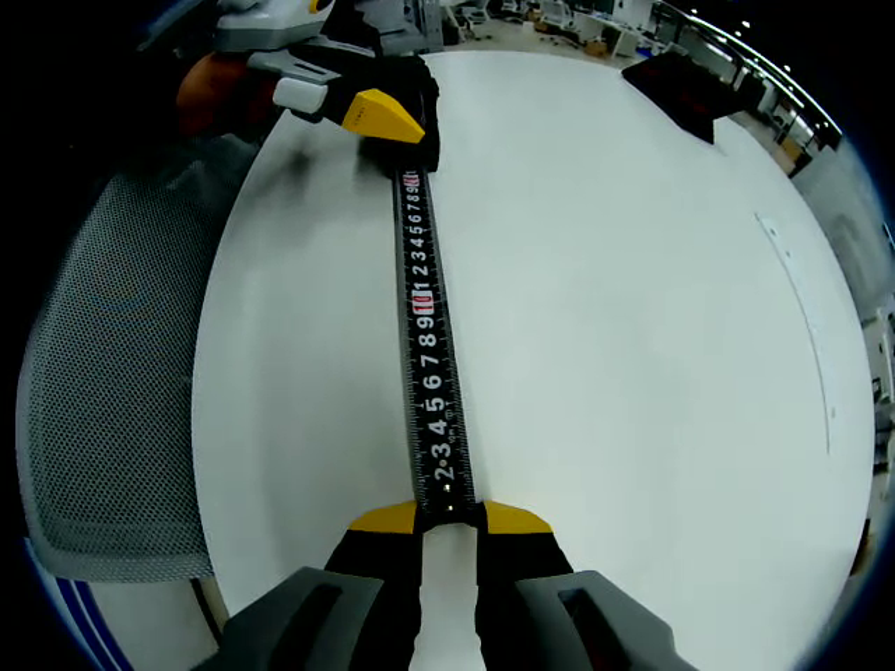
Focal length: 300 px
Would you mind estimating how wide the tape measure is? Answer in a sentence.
My estimate is 0.021 m.

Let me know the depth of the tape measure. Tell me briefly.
Maybe 0.114 m.

